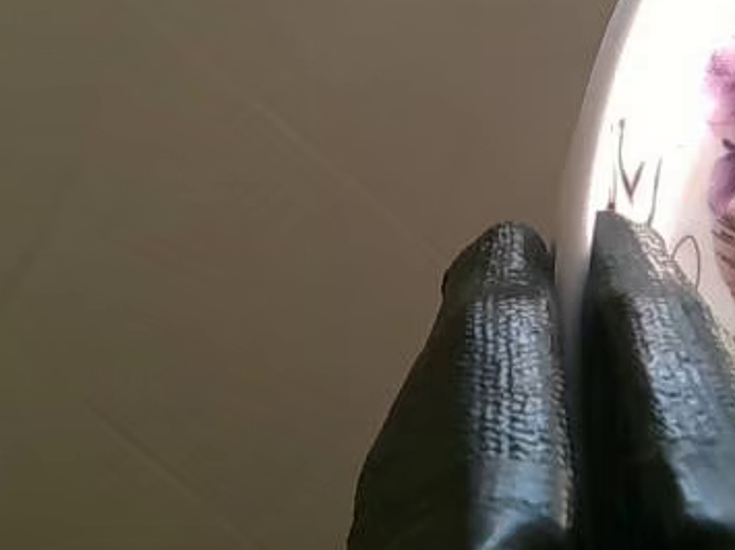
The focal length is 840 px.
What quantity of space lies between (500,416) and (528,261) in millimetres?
22

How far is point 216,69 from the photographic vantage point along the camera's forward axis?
0.38 metres

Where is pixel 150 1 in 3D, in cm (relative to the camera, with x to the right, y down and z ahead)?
(-9.5, -12.1, 37.3)

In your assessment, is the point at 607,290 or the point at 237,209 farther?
the point at 237,209

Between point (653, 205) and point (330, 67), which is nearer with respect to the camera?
point (653, 205)

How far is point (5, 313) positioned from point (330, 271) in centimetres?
21.6

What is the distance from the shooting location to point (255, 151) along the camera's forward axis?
39.0 centimetres

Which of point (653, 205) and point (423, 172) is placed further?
point (423, 172)

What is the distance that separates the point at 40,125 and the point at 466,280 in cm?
39.8

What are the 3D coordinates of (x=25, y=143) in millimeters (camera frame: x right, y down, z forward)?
(-169, -67, 442)

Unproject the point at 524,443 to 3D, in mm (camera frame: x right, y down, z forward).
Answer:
(12, 12, 62)

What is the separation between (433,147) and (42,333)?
0.28 meters

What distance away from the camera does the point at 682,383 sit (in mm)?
65

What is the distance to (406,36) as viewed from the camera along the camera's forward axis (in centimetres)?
33.2

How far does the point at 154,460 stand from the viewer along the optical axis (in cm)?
52.3

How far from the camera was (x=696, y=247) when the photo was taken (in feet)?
0.38

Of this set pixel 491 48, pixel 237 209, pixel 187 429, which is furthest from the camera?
pixel 187 429

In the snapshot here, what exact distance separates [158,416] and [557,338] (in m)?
0.46

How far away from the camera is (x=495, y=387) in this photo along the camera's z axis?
0.07m

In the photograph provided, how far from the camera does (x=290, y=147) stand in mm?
381

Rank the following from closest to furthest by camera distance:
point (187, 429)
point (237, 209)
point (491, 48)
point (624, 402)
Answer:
1. point (624, 402)
2. point (491, 48)
3. point (237, 209)
4. point (187, 429)

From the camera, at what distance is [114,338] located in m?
0.49

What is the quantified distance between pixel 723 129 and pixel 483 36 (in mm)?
211
